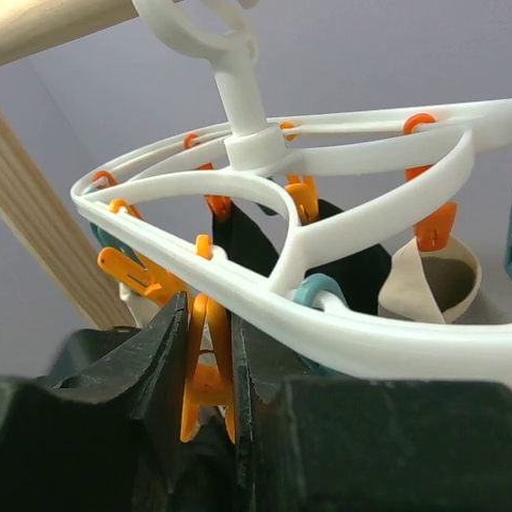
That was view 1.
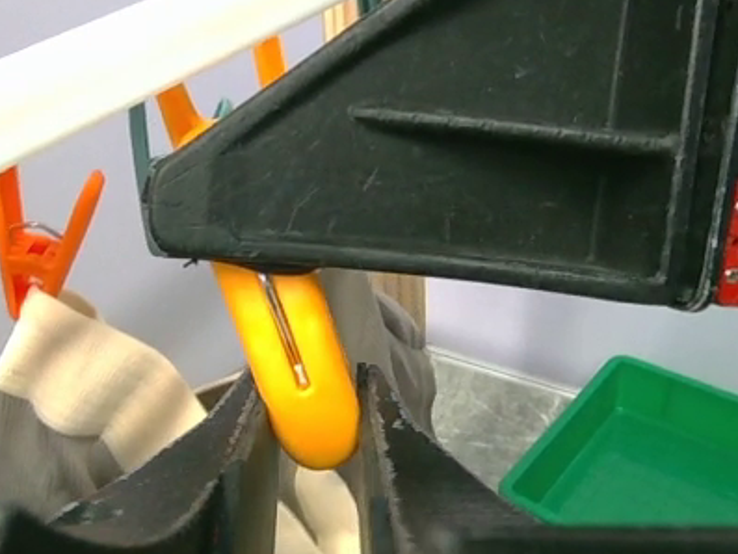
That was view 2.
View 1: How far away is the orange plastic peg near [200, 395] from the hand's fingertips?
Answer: 31 millimetres, roughly.
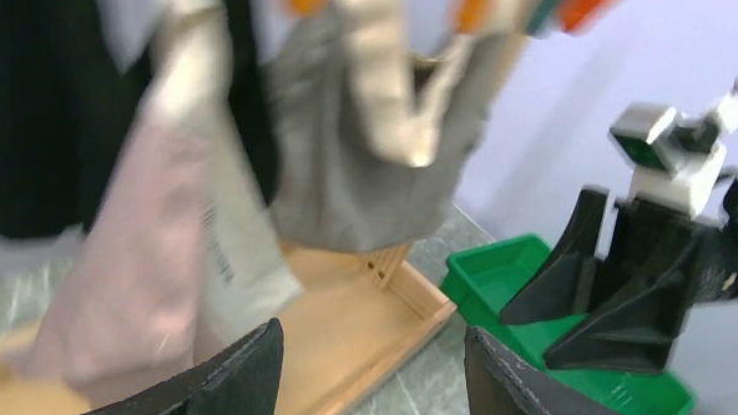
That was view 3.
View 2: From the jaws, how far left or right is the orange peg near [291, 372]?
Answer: About 4 millimetres left.
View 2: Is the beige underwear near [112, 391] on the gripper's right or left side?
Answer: Left for the beige underwear near [112, 391].
